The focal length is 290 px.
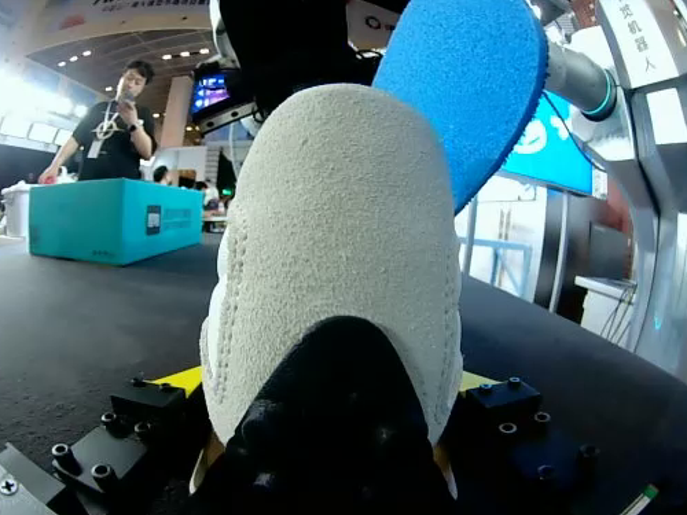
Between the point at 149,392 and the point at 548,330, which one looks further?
the point at 548,330

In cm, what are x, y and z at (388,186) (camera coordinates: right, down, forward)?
(1.0, -1.5, 6.1)

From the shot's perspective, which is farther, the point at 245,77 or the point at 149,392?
the point at 245,77

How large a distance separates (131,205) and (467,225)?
1610mm

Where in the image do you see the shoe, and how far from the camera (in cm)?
(331, 236), 5.9 cm

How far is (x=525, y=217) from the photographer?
2.998m

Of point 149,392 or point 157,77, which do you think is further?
point 157,77

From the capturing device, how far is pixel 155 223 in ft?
1.523

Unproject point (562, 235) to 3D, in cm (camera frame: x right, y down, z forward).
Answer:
(146.9, -14.3, 153.7)

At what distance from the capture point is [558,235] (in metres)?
1.597

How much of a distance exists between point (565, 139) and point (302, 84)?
1978mm

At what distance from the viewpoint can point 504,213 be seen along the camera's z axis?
339.0 cm

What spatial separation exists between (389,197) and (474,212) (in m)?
1.660

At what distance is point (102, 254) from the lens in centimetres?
35.4

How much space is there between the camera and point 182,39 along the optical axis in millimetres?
4617

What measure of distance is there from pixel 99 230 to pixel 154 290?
200 millimetres

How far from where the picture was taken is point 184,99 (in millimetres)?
5474

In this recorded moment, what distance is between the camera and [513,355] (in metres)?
0.209

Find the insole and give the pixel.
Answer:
[467, 73]
